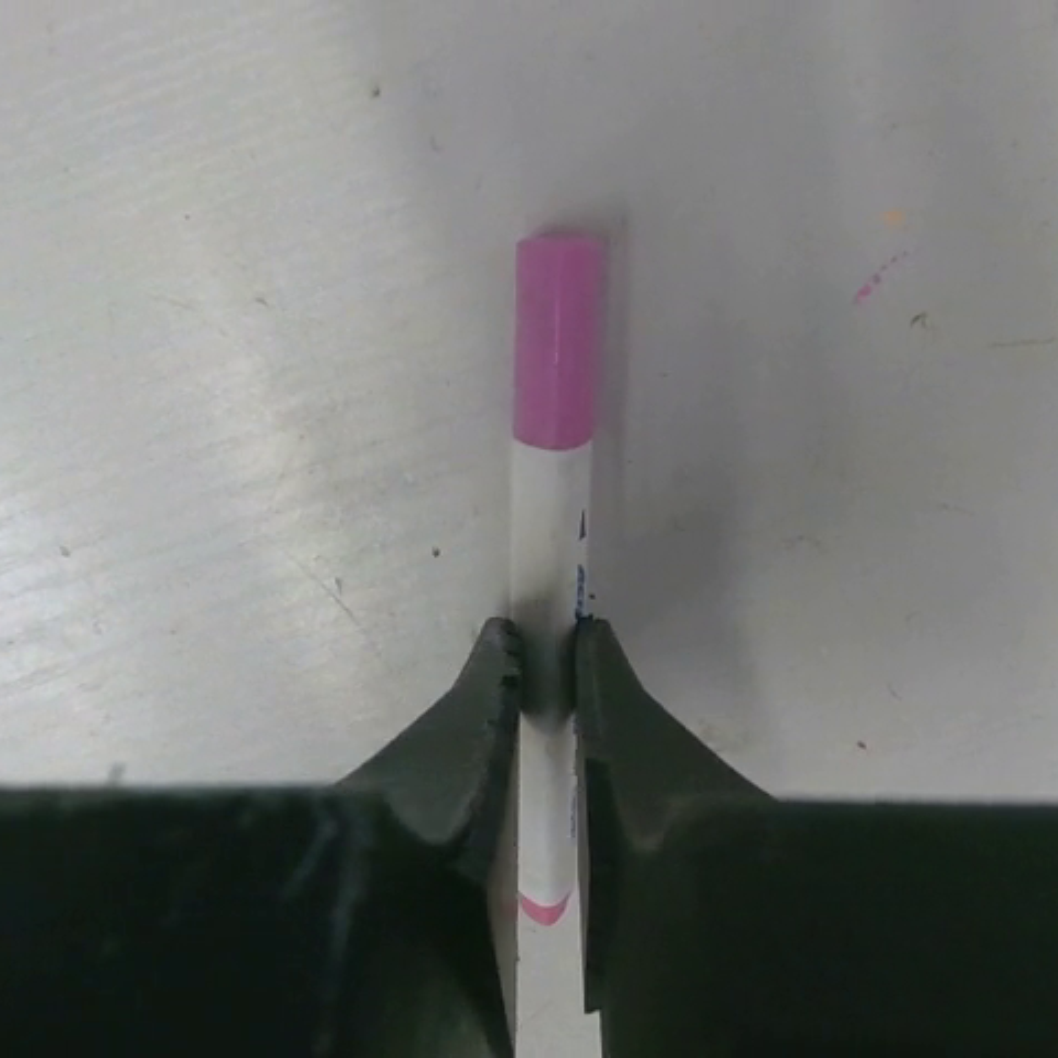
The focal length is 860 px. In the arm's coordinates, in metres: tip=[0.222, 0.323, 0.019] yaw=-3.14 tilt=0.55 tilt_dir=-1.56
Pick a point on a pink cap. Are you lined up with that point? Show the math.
Pink cap: pixel (560, 265)
Going straight down, the gripper lands at: (553, 629)
Offset right in the picture ≈ 0.001 m
Offset up in the picture ≈ 0.061 m
Picture right, in the arm's axes = (cos(yaw), sin(yaw)) = (cos(-3.14), sin(-3.14)) = (-1.000, -0.002)
Picture up, in the arm's axes = (-sin(yaw), cos(yaw)) = (0.002, -1.000)
Move = offset right * picture right + offset up * picture up = 0.001 * (-1.000, -0.002) + 0.061 * (0.002, -1.000) = (-0.001, -0.061) m
Target = tip + move = (0.222, 0.323) + (-0.001, -0.061) = (0.221, 0.262) m
Length of the move = sqrt((-0.001)^2 + (-0.061)^2) = 0.061 m
Lined up (within 0.02 m)? 0.061 >= 0.02, so no
